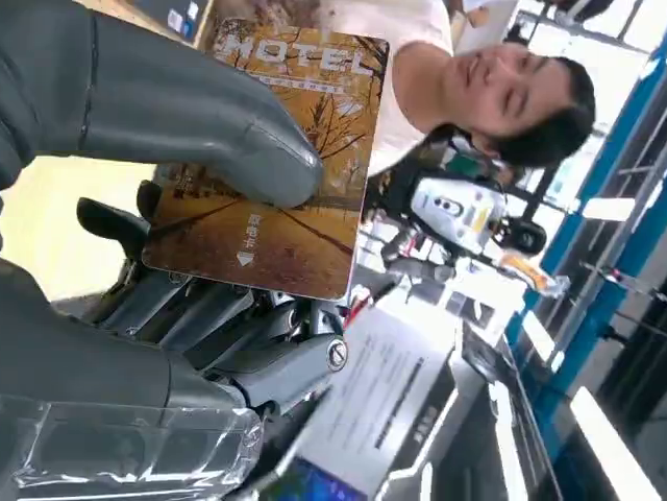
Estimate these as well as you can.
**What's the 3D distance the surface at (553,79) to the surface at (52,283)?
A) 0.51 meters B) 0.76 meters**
B

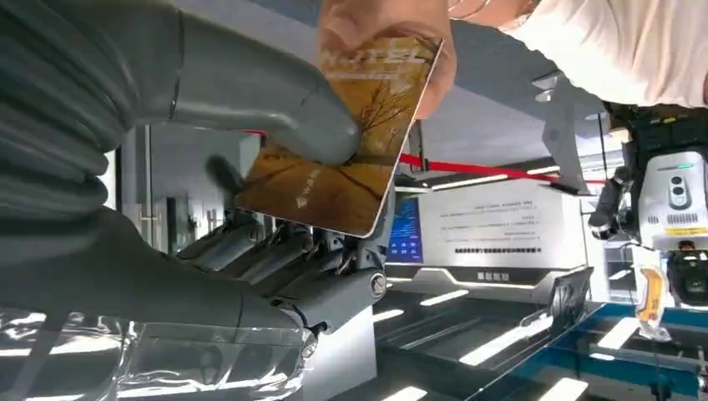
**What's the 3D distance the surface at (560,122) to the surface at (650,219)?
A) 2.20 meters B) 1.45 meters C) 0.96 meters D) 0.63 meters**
B

